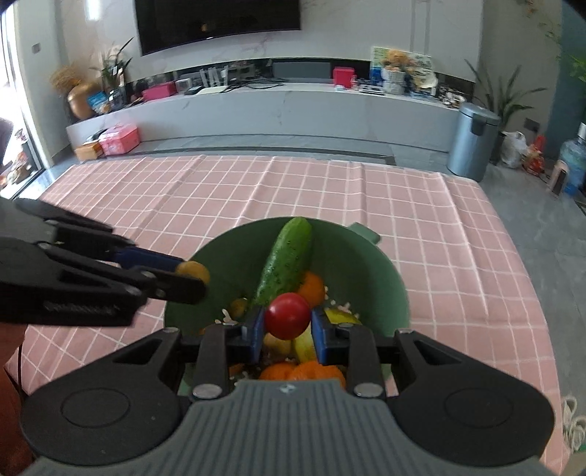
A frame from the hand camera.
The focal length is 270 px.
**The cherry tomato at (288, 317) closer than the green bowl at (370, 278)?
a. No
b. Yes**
b.

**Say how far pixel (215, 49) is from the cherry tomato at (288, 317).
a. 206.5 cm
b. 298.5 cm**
a.

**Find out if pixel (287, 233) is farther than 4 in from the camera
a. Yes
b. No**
a.

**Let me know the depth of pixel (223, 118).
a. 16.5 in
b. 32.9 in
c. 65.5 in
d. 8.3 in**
c.

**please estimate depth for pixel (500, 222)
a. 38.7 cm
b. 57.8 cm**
a.

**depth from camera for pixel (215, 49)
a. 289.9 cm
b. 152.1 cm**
b.

